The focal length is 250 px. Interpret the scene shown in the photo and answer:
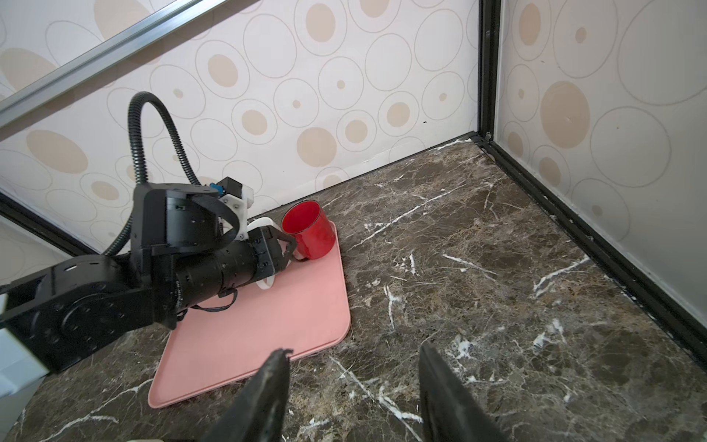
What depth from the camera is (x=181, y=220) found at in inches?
9.42

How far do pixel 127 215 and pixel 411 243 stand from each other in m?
0.80

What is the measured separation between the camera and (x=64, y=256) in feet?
2.35

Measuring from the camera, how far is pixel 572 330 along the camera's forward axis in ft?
0.98

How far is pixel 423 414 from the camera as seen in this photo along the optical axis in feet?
0.29

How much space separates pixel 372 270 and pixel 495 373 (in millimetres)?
225

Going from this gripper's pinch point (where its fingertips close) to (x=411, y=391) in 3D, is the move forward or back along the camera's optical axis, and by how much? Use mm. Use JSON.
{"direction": "forward", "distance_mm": 220}

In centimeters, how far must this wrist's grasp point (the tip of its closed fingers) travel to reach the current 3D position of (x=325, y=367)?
31.9

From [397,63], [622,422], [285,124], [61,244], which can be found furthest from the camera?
[61,244]

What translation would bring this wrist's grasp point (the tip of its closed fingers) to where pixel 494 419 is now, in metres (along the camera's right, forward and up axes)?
(0.156, 0.177, -0.156)

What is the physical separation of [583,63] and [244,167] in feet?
2.28

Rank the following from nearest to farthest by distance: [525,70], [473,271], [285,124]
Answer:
[473,271]
[525,70]
[285,124]

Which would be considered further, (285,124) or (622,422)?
(285,124)

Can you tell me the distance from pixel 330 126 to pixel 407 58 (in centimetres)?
22.2

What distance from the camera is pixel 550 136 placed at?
1.488 ft

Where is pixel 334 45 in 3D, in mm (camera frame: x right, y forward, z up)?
(-39, 512, 337)

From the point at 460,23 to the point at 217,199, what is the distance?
0.57 metres

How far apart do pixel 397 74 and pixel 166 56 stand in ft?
1.56

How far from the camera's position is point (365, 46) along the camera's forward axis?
0.52 m

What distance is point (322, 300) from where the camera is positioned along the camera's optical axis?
44.3cm

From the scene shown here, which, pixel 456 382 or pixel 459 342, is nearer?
pixel 456 382

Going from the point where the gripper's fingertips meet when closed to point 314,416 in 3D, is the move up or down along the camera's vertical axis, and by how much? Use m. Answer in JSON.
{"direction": "down", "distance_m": 0.198}

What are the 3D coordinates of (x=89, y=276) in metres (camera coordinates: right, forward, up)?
(-0.220, 0.205, -0.045)

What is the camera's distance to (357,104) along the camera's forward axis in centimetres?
59.2

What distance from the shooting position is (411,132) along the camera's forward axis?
64.8cm

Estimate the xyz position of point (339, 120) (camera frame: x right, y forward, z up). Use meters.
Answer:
(-0.035, 0.611, 0.228)

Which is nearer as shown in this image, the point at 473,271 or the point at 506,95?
the point at 473,271
